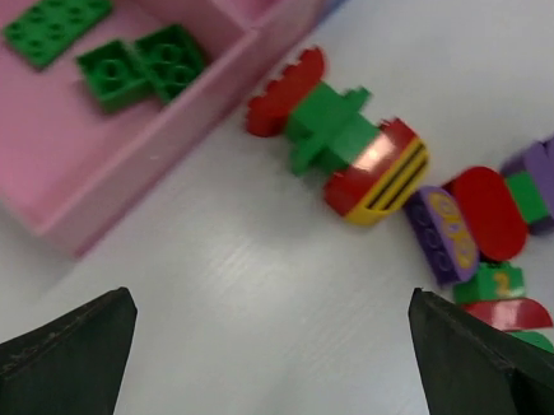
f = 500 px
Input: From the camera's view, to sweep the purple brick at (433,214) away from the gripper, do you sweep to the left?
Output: no
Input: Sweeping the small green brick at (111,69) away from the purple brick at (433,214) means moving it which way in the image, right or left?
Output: left
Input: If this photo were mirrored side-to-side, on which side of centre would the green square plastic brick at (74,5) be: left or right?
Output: right
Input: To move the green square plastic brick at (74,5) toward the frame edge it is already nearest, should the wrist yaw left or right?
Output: right
